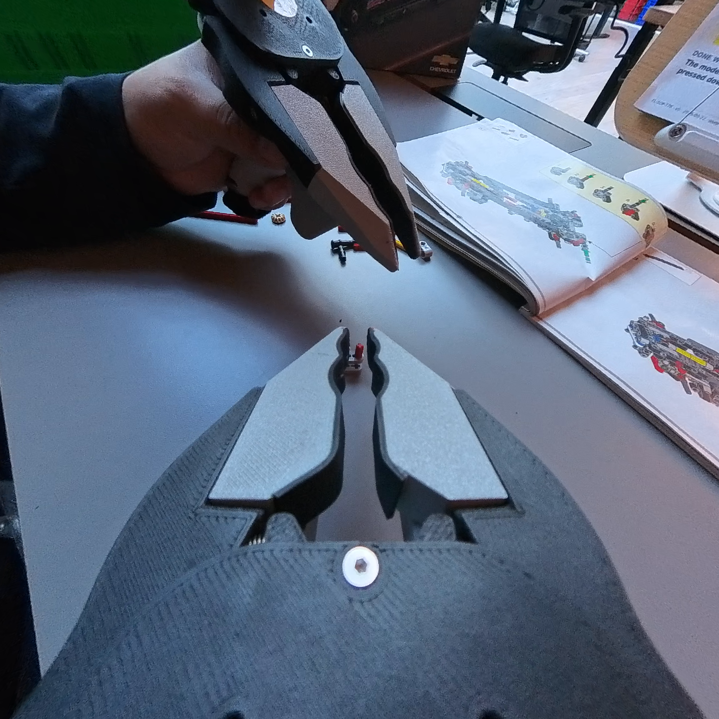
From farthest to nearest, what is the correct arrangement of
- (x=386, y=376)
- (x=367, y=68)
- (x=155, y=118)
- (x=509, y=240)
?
(x=367, y=68)
(x=509, y=240)
(x=155, y=118)
(x=386, y=376)

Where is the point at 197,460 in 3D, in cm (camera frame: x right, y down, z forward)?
(-3.9, 2.4, 7.2)

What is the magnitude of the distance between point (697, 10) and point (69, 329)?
579 millimetres

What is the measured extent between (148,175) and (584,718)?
303 mm

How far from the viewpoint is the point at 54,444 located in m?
0.158

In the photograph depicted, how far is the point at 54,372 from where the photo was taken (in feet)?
0.588

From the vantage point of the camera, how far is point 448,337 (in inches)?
8.70

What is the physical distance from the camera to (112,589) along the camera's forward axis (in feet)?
0.164

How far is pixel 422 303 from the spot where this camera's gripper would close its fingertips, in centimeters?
10.3

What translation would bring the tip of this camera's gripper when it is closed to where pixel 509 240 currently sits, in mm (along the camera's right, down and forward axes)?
(128, -88, 105)

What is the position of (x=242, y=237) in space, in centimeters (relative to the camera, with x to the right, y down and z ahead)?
(-10.1, -10.6, 26.1)

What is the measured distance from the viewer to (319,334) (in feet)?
0.698

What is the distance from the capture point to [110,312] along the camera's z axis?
20.6cm

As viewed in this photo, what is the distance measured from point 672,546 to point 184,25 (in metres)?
0.551

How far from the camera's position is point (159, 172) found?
21.2 cm

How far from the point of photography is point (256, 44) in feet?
0.442

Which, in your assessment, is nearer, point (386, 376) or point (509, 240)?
point (386, 376)

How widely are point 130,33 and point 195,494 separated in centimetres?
43.6

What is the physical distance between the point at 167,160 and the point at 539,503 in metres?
0.272

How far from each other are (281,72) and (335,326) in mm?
138

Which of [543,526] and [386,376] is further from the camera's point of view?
[386,376]

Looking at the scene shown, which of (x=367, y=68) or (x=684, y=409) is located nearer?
(x=684, y=409)

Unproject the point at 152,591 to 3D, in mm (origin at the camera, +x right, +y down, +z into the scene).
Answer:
(-34, 38, 50)

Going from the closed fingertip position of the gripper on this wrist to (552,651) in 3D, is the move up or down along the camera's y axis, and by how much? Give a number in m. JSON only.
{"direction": "down", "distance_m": 0.054}

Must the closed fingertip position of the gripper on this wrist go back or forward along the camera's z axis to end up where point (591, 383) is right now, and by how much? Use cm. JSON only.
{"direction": "forward", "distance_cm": 5.8}

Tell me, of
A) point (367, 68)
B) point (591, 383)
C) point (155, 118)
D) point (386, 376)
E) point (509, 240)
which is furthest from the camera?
point (367, 68)

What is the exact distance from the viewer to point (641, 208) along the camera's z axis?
0.923ft
